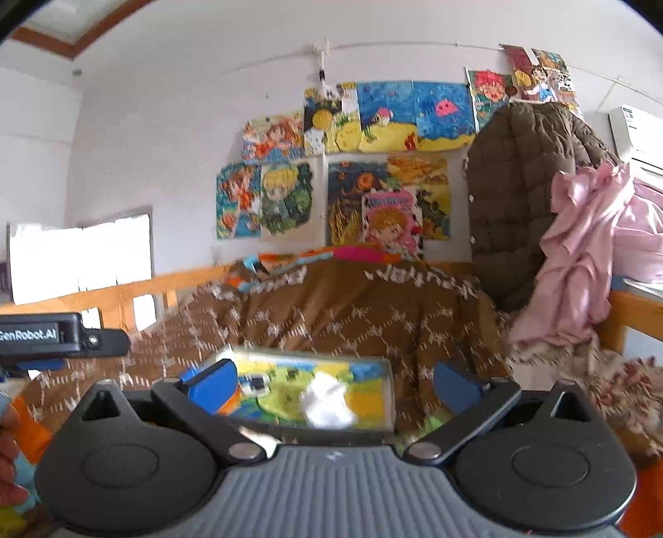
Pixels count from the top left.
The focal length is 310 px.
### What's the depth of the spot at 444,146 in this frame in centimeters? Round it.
116 cm

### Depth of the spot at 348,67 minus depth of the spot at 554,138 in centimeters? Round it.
59 cm

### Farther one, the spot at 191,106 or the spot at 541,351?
The spot at 191,106

